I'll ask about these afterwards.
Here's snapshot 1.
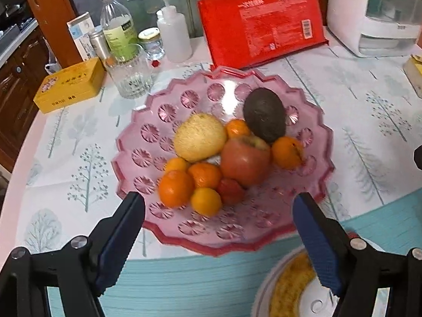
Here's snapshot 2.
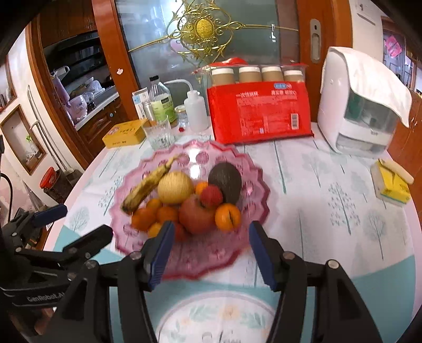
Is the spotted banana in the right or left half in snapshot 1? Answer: Right.
